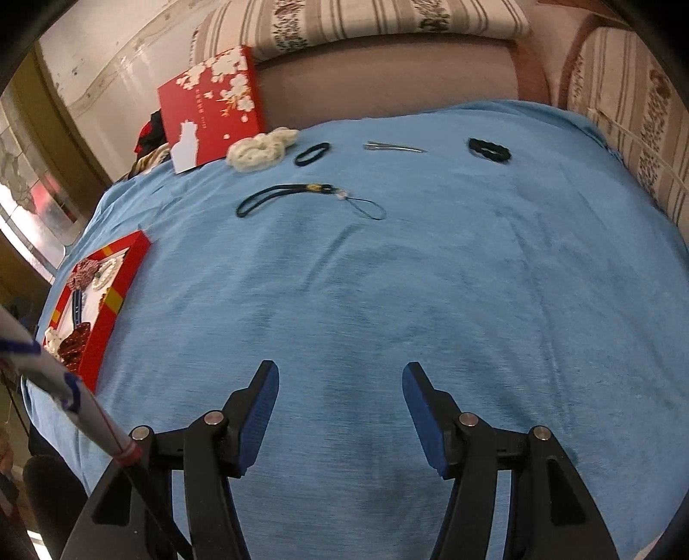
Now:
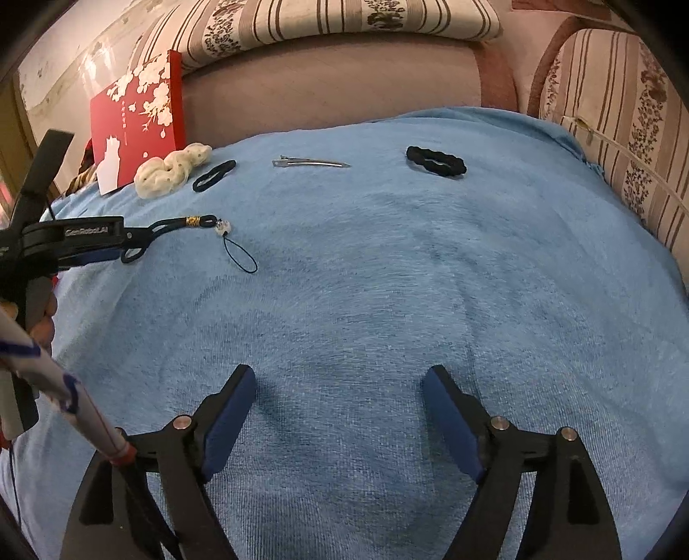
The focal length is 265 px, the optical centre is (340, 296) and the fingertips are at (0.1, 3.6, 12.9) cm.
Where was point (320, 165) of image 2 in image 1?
[403, 150]
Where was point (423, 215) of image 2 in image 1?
[488, 188]
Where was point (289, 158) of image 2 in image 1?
[376, 143]
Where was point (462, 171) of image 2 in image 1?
[508, 157]
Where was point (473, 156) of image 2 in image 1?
[516, 145]
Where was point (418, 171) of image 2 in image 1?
[477, 157]
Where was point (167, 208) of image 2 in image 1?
[274, 178]
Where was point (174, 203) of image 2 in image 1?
[279, 174]
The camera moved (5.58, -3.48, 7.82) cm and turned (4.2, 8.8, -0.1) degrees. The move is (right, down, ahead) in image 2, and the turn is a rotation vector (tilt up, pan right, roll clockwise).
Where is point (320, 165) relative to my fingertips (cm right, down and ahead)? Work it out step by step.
Same point in image 1: (403, 150)
Lens distortion: too large to triangulate
Depth ≈ 25.0 cm
Right of the camera ≈ -2.1 cm
Down from the camera ≈ -13.6 cm
Offset = (right, down, depth) − fingertips = (-2.1, -13.6, 25.0) − (0.1, 3.6, 12.9) = (-2.2, -17.2, 12.1) cm
If I closed now, would that point be between the fingertips? no
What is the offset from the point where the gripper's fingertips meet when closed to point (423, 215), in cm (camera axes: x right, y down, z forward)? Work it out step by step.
Same point in image 1: (488, 188)
Lens distortion: too large to triangulate
Depth ≈ 17.2 cm
Right of the camera ≈ 5.8 cm
Down from the camera ≈ -5.7 cm
Offset = (right, down, depth) − fingertips = (5.8, -5.7, 17.2) − (0.1, 3.6, 12.9) = (5.7, -9.3, 4.3) cm
If I closed now, would that point be between the fingertips? no
